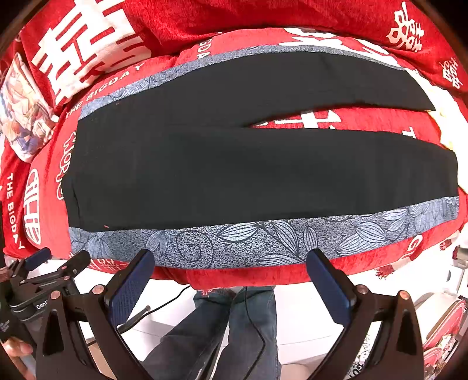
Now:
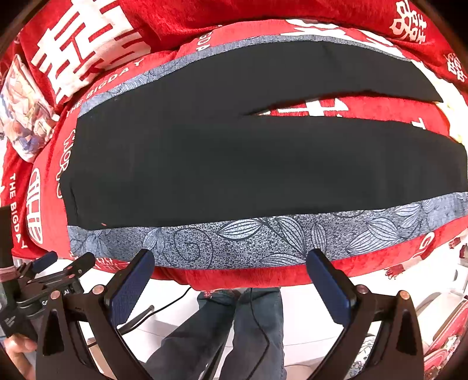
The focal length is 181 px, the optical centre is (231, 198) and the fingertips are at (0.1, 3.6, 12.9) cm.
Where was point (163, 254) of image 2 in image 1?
[165, 255]
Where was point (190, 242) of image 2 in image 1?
[192, 243]
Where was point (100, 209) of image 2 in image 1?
[102, 211]
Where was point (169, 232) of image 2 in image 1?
[172, 234]
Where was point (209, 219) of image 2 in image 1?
[210, 223]
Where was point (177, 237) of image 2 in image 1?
[180, 239]
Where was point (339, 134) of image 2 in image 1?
[332, 143]
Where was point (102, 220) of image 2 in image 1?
[104, 222]
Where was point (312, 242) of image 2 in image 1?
[304, 243]
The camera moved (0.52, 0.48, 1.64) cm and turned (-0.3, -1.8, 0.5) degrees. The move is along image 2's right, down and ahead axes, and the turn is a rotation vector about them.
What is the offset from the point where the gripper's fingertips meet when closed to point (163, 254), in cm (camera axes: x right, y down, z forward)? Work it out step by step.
Match in image 1: (165, 255)
Lens distortion: small
With the camera's turn undone = (165, 255) rotated by (0.3, 1.8, -0.5) degrees = (172, 254)
Parallax in x = 172 − 163 = 9 px, too small to triangulate
Depth ≈ 20.5 cm
Right of the camera ≈ -8.4 cm
Down from the camera ≈ 6.9 cm
From the fingertips = (right, down, depth) − fingertips = (-8.4, 6.9, 20.5) − (0.1, 3.6, 12.9) = (-8.5, 3.3, 7.6) cm
Between the fingers? no
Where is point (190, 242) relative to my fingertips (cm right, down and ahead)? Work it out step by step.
Match in image 1: (192, 243)
Lens distortion: small
With the camera's turn undone = (192, 243) rotated by (0.3, 1.8, -0.5) degrees = (198, 242)
Parallax in x = 198 − 190 = 8 px, too small to triangulate
Depth ≈ 19.7 cm
Right of the camera ≈ -4.6 cm
Down from the camera ≈ 5.0 cm
From the fingertips = (right, down, depth) − fingertips = (-4.6, 5.0, 19.7) − (0.1, 3.6, 12.9) = (-4.7, 1.4, 6.8) cm
Between the fingers? no
